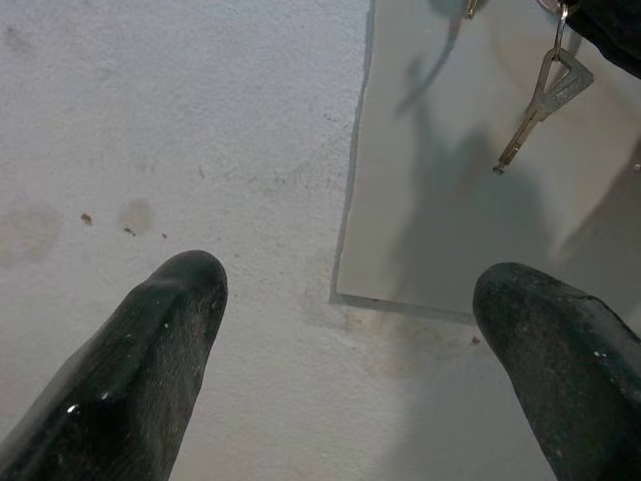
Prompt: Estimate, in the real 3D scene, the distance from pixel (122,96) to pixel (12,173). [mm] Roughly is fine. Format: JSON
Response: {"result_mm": 106}

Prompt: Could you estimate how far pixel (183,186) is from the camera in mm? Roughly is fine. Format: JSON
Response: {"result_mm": 265}

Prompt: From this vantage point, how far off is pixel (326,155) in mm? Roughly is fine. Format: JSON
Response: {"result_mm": 244}

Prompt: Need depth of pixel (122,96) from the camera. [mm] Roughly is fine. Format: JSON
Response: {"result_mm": 259}

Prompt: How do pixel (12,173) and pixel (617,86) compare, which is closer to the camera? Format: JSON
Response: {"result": "pixel (617,86)"}

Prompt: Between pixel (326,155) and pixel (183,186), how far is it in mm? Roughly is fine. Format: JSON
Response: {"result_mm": 97}

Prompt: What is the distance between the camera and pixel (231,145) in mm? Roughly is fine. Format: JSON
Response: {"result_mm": 253}

